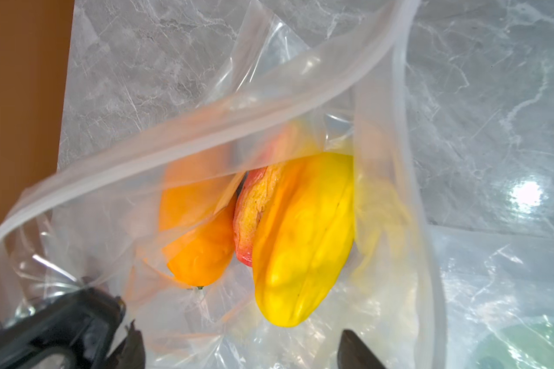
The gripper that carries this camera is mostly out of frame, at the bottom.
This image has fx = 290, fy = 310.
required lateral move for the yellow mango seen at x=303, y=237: right
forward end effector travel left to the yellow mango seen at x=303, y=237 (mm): 80
